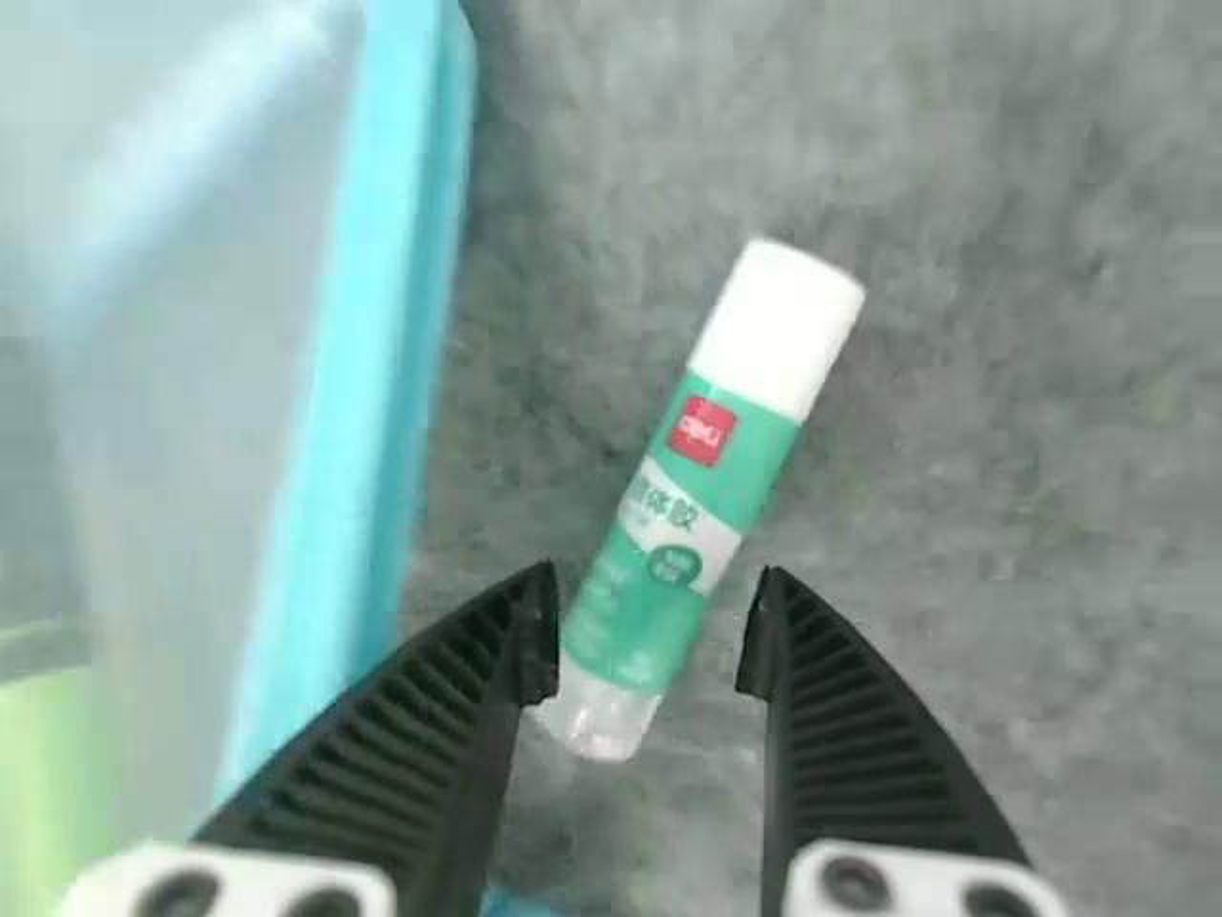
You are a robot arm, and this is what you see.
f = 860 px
[INFO] the green-and-white glue stick max extent: 8.5 centimetres
[INFO] width of the green-and-white glue stick: 2.0 centimetres
[INFO] measured depth of the green-and-white glue stick: 12.9 centimetres
